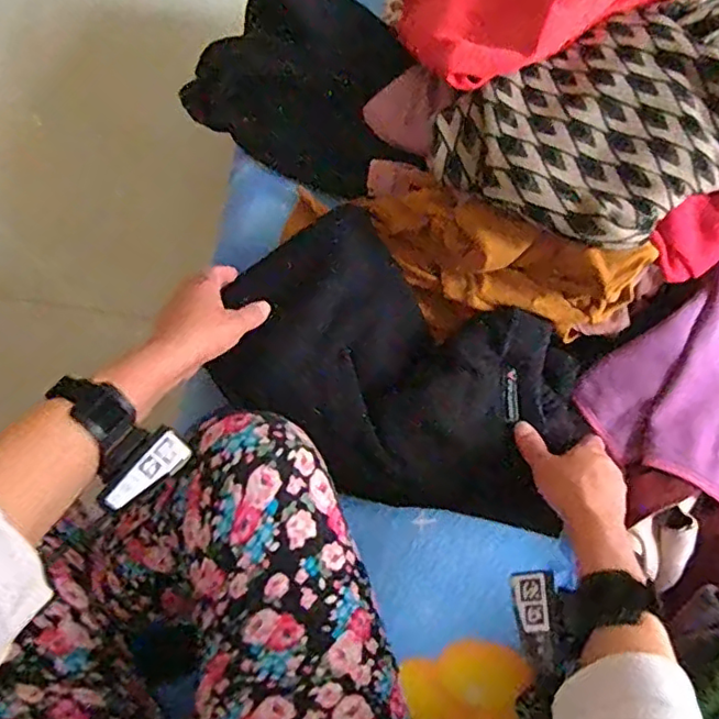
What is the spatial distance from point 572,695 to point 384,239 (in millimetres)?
431

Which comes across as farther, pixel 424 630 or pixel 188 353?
pixel 424 630

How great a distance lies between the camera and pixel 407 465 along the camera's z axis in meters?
0.61

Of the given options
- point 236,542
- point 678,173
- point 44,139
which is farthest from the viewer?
point 44,139

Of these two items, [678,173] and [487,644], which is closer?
[678,173]

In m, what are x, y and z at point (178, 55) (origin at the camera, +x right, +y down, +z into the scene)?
(-0.434, -0.733, 1.507)

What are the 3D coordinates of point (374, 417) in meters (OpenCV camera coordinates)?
(0.016, 0.057, 0.621)

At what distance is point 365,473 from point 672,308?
0.33 meters

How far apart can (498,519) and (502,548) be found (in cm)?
2.6

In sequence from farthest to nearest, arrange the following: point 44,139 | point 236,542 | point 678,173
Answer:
1. point 44,139
2. point 678,173
3. point 236,542

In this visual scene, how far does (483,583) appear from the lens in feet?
1.92

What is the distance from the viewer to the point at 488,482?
0.60 m

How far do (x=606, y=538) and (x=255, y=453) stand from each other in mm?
257

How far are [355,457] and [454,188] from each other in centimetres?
27.6

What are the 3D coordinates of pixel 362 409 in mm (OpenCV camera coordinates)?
(4, 50, 626)

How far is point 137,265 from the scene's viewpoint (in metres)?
1.52

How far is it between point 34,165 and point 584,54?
126.8 centimetres

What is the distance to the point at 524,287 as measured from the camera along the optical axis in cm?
59.1

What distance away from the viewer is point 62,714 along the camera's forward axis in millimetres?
510

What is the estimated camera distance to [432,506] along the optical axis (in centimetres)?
60.4

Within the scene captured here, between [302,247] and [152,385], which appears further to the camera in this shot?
[302,247]

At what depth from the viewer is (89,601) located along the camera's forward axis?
56.2cm

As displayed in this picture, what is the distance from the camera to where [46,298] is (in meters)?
1.43
